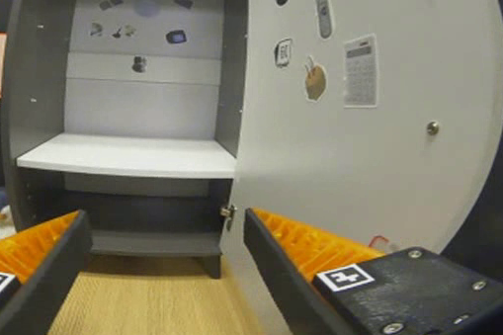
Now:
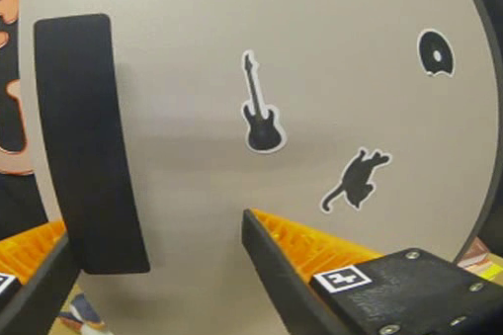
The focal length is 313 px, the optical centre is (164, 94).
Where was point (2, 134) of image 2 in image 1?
out of view
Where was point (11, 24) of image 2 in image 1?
out of view
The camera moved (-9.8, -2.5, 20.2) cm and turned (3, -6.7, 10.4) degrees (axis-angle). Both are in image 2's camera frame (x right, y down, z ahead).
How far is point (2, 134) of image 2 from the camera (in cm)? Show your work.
Same point in image 1: out of view, so can't triangulate
Estimated depth: about 73.1 cm
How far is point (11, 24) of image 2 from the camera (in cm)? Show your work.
Same point in image 1: out of view, so can't triangulate
Estimated depth: about 69.6 cm
